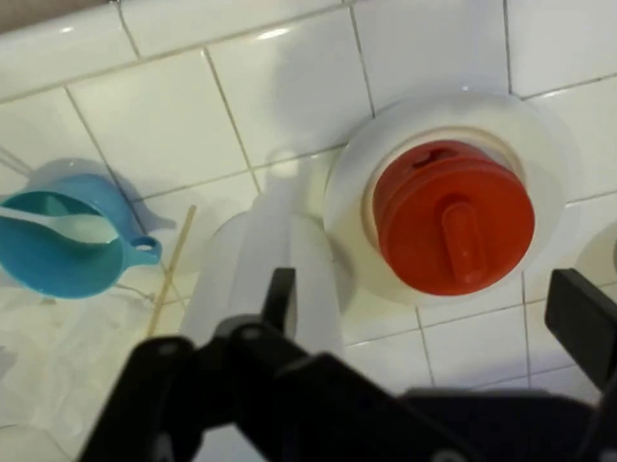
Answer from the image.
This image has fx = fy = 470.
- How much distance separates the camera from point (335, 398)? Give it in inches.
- 3.4 in
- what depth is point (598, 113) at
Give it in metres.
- 0.383 m
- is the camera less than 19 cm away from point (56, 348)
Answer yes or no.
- No
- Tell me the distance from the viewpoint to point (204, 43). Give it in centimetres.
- 35.3 cm
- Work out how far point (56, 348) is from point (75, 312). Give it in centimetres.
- 3.6 cm
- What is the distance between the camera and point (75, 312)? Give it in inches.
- 17.6 in
